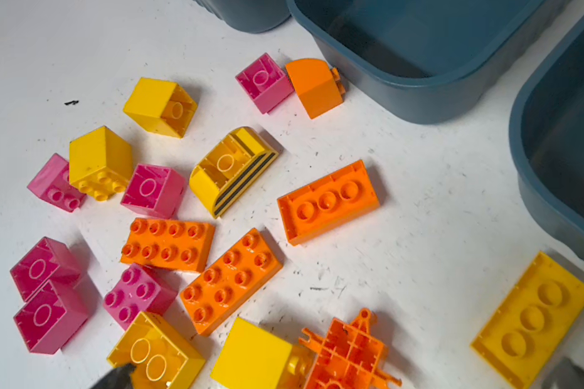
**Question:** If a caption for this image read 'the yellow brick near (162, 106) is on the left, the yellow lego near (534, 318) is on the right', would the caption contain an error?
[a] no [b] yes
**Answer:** a

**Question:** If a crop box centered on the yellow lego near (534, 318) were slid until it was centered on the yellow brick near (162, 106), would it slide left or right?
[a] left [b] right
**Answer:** a

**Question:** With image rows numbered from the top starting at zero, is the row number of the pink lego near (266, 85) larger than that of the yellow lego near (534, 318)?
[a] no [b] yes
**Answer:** a

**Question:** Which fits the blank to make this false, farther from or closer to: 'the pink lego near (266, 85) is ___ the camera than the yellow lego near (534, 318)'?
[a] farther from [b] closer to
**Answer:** b

